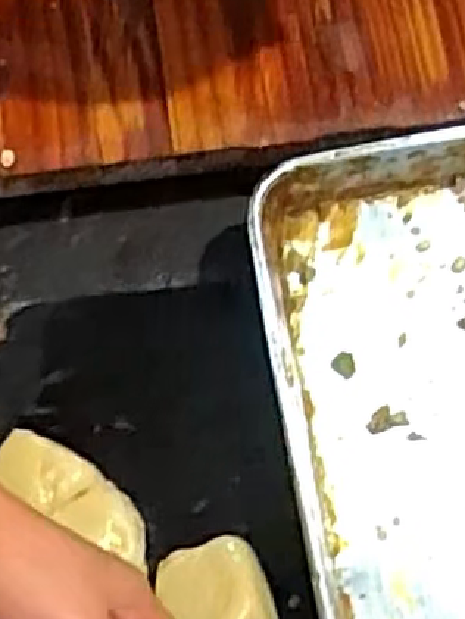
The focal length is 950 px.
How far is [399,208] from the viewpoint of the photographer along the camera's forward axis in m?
0.57

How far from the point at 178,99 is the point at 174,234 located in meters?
0.08

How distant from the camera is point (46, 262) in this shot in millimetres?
589

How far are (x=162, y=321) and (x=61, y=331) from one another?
0.06m

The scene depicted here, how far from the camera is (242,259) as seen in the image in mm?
570

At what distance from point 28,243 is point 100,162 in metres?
0.08

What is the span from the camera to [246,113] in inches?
21.95

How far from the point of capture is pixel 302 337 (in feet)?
1.82

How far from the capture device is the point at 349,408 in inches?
21.12

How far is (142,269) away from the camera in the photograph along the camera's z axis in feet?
1.90

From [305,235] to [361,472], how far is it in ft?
0.47

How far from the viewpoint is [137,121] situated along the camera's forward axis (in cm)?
56.6

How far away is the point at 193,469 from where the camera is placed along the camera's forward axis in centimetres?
55.0

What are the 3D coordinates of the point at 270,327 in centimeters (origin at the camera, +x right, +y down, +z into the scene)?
(2.0, 0.9, 51.0)

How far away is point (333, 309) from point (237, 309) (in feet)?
0.19

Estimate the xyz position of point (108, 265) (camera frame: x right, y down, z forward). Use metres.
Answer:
(-0.074, -0.027, 0.583)

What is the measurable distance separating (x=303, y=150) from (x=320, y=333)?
10.7 centimetres

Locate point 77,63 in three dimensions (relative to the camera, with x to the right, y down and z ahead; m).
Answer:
(-0.092, -0.148, 0.582)
